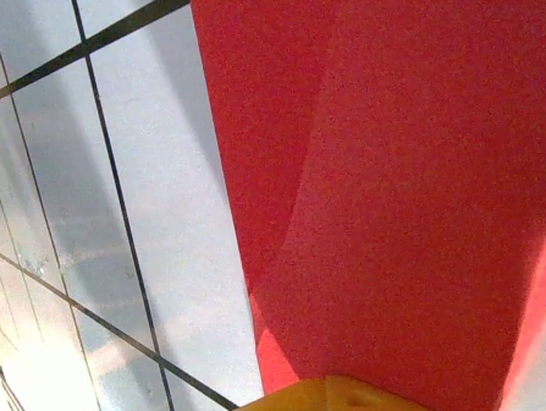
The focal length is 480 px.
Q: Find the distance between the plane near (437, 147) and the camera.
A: 6.0 cm
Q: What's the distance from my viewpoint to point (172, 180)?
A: 12.3 cm
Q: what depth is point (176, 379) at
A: 15.7 cm
